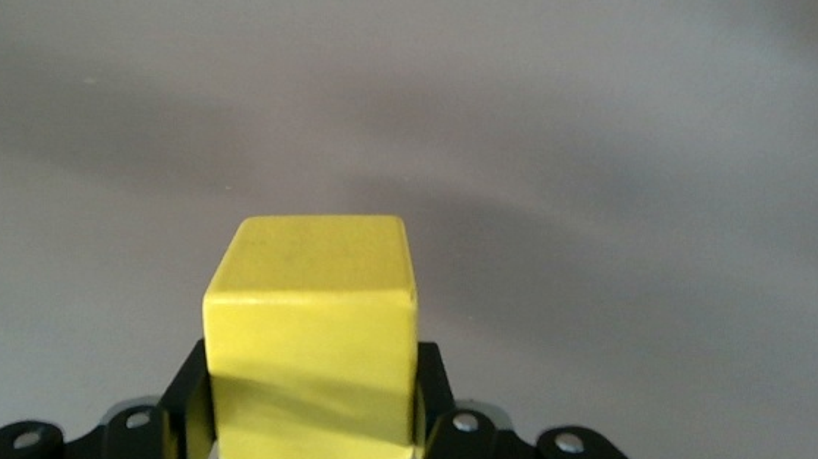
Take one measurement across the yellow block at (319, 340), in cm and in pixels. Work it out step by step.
Physical size ≈ 5.0 cm
Edge pixels: (207, 342), (417, 339)
Size in the image = √((417 − 207)² + (342 − 339)²) = 210 px
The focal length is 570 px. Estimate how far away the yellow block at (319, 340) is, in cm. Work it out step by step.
Distance = focal length × physical size ÷ size in the image = 570 × 5.0 ÷ 210 = 13.6 cm
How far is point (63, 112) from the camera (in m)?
0.299
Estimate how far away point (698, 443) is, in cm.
36.2
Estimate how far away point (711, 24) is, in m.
0.273
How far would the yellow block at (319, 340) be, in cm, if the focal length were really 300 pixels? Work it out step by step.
Distance = focal length × physical size ÷ size in the image = 300 × 5.0 ÷ 210 = 7.1 cm
